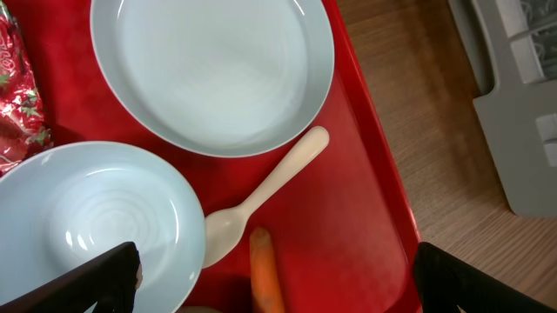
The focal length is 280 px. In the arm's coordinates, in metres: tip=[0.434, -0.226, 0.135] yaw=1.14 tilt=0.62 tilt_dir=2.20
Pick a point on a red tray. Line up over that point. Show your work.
Red tray: pixel (337, 218)
Going straight down, the gripper lands at: (221, 211)
Offset right in the image ≈ 0.110 m
Offset up in the image ≈ -0.011 m
Image right, in the arm's axes = (cos(yaw), sin(yaw)) = (cos(1.14), sin(1.14)) = (0.418, 0.909)
Image up, in the arm's axes = (-sin(yaw), cos(yaw)) = (-0.909, 0.418)
Move = offset right × image right + offset up × image up = 0.110 × (0.418, 0.909) + (-0.011) × (-0.909, 0.418) = (0.056, 0.095) m
Goal = tip + move = (0.434, -0.226) + (0.056, 0.095) = (0.490, -0.131) m
Distance to move = √(0.056² + 0.095²) = 0.110 m
Lined up before the move (within 0.02 m)? 0.110 ≥ 0.02, so no
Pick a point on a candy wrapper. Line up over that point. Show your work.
Candy wrapper: pixel (23, 129)
Going straight down, the gripper lands at: (221, 211)
Offset right in the image ≈ -0.127 m
Offset up in the image ≈ 0.055 m
Image right, in the arm's axes = (cos(yaw), sin(yaw)) = (cos(1.14), sin(1.14)) = (0.418, 0.909)
Image up, in the arm's axes = (-sin(yaw), cos(yaw)) = (-0.909, 0.418)
Move = offset right × image right + offset up × image up = -0.127 × (0.418, 0.909) + 0.055 × (-0.909, 0.418) = (-0.103, -0.092) m
Goal = tip + move = (0.434, -0.226) + (-0.103, -0.092) = (0.331, -0.318) m
Distance to move = √((-0.103)² + (-0.092)²) = 0.138 m
Lined up before the move (within 0.02 m)? 0.138 ≥ 0.02, so no
